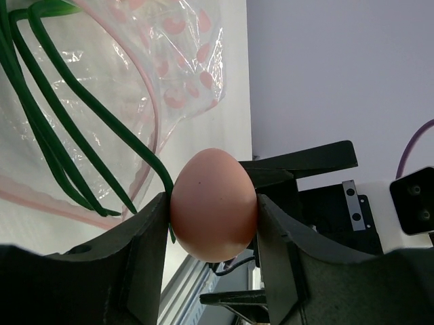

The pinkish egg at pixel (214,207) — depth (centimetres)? 12 cm
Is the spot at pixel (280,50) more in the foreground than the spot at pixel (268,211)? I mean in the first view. no
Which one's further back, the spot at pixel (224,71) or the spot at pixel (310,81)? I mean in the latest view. the spot at pixel (310,81)
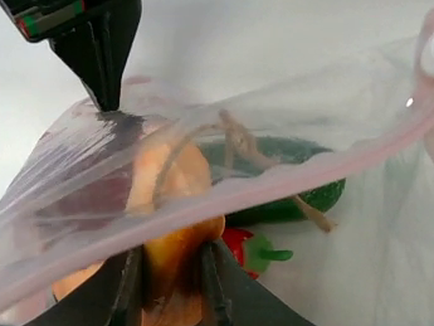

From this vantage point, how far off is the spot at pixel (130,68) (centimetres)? 39 cm
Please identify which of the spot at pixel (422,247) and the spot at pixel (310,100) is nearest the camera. the spot at pixel (422,247)
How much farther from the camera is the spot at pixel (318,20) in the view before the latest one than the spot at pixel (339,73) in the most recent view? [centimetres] 33 cm
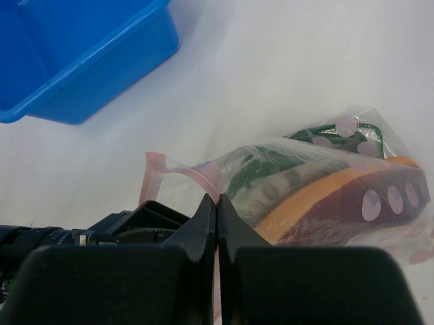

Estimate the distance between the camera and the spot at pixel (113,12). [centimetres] 50 cm
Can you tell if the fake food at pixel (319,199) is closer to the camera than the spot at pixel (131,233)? no
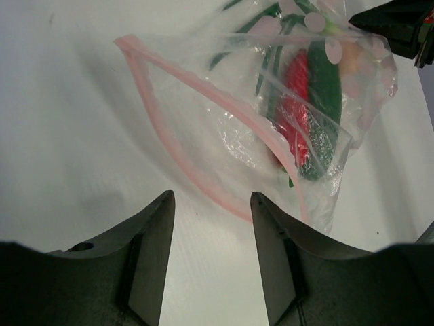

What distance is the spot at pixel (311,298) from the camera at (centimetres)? 6 cm
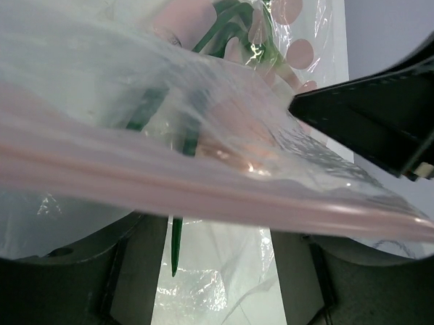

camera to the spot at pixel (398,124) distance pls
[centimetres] 17 cm
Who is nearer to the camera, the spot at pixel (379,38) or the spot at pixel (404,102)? the spot at pixel (404,102)
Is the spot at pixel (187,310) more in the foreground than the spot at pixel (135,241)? no
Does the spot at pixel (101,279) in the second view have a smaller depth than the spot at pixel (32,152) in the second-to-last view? yes
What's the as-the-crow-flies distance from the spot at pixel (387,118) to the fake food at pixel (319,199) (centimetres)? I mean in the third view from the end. 18 cm
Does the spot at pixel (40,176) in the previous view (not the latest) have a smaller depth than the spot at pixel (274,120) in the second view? yes
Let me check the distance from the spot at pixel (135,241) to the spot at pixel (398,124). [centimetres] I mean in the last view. 16 cm
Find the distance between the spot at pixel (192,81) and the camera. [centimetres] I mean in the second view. 35 cm
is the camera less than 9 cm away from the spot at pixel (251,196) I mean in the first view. no
